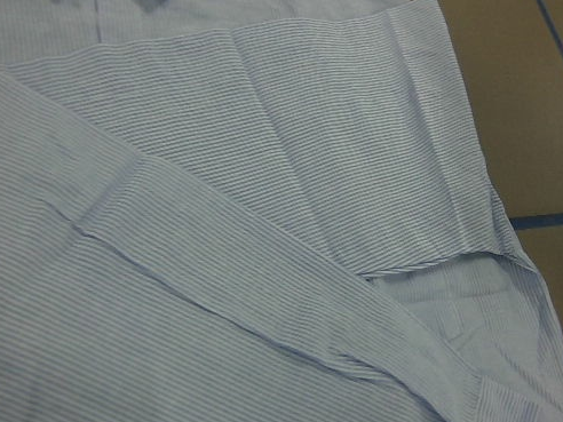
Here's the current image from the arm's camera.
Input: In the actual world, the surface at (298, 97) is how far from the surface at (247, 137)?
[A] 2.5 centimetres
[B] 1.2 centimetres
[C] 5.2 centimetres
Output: [C]
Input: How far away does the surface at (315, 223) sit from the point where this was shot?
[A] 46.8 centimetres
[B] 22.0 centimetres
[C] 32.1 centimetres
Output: [C]
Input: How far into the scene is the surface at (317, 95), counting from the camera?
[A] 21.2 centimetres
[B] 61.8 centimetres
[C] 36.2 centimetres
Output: [C]
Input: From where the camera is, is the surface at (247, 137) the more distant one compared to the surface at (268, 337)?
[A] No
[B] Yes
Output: [B]
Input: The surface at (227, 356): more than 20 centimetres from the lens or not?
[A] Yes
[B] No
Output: [A]
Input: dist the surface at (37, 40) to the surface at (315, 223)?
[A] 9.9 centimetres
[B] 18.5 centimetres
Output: [B]
